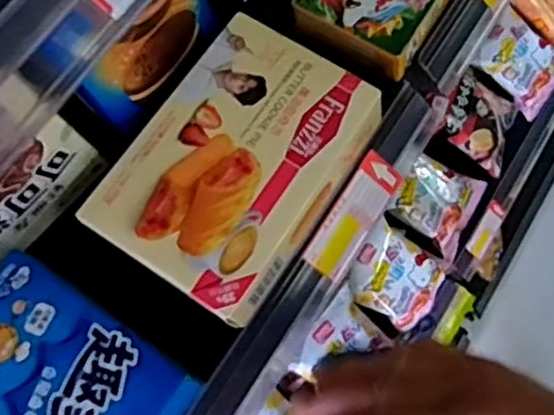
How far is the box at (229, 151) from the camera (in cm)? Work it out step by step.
Edge pixels: (314, 52), (158, 276)
True span: about 18.2 cm
Span in pixels = sqrt((314 - 158)^2 + (276 - 52)^2) = 273 px
Focal length: about 690 px
Distance = focal length * true span / span in pixels = 690 * 18.2 / 273 = 46.0 cm
